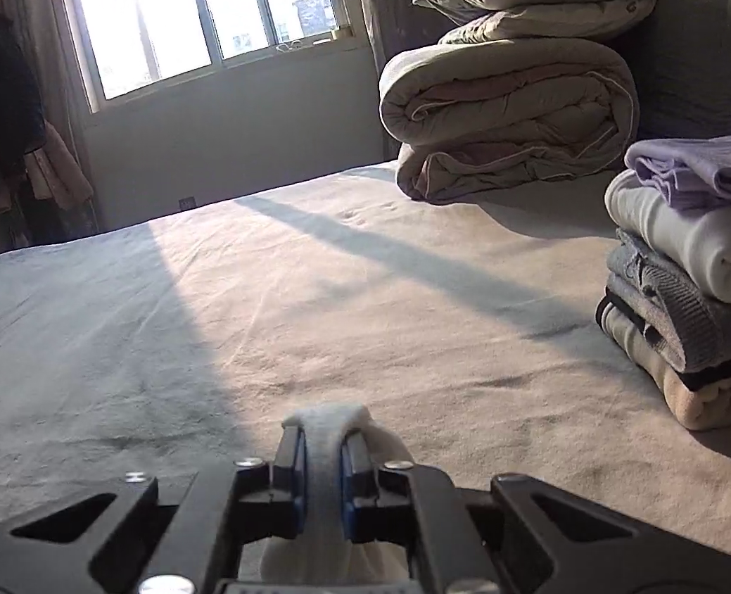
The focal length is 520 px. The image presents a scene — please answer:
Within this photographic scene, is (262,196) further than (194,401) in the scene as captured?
Yes

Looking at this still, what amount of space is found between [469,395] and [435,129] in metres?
0.661

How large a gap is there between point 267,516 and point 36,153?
2.669m

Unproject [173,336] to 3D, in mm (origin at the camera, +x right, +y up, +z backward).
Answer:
(-241, -49, -628)

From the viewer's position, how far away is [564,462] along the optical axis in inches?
12.02

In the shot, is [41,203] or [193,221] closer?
[193,221]

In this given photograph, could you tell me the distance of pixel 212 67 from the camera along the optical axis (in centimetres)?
235.8

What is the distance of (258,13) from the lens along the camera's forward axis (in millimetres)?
2369

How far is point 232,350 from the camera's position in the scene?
22.07 inches

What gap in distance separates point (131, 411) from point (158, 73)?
2.493 m

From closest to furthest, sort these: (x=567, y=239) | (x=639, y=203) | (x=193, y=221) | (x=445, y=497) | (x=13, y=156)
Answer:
(x=445, y=497) → (x=639, y=203) → (x=567, y=239) → (x=193, y=221) → (x=13, y=156)

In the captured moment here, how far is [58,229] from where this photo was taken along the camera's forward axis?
2.363 metres

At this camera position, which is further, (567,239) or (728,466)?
(567,239)

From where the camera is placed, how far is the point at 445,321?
0.517 m

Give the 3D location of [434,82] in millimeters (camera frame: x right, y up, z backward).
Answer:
(131, 392, -902)

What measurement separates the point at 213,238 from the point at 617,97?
85.9 centimetres

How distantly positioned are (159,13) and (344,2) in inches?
38.41

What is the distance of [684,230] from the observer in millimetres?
263

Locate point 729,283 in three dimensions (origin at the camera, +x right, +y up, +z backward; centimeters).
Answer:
(20.1, 0.9, -23.8)

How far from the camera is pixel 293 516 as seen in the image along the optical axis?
3.66 inches

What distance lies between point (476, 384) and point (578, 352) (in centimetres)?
9.4

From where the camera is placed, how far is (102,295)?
2.892ft

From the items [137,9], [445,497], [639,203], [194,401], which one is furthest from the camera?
[137,9]
